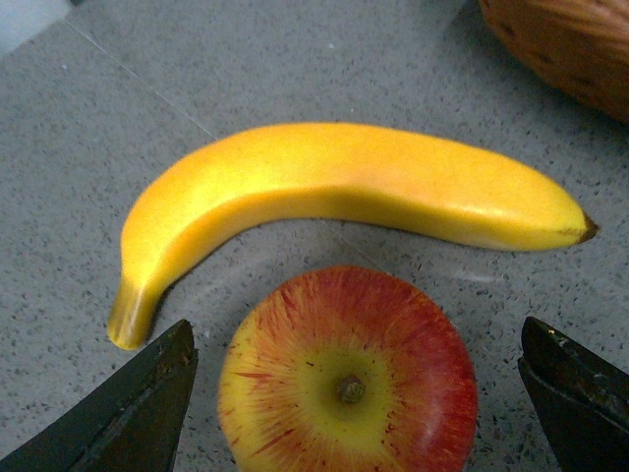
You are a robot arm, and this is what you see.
1. If the image were mistakenly rotated 180 degrees, which side of centre would the yellow banana land on, right or left?
left
2. Treating the image as a 2D array with row 0 at the bottom, is the yellow banana in a lower-numbered row than the glossy red-and-yellow apple?
no
3. Rebuilding this photo as paper cutout layers, should the yellow banana be placed behind the glossy red-and-yellow apple?
yes
4. With two side-by-side cameras at this spot, which would have the bigger pixel offset between views: the yellow banana or the glossy red-and-yellow apple?
the glossy red-and-yellow apple
